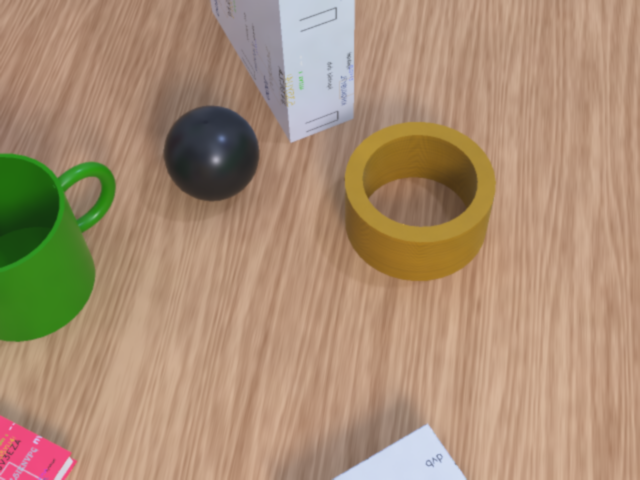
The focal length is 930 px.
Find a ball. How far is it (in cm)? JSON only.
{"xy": [211, 153], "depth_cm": 61.9}
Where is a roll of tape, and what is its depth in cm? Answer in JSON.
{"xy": [429, 162], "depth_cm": 66.0}
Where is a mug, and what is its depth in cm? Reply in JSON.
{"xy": [59, 261], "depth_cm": 57.4}
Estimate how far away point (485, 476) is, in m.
0.554
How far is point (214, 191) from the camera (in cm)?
63.3
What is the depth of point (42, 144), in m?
0.703
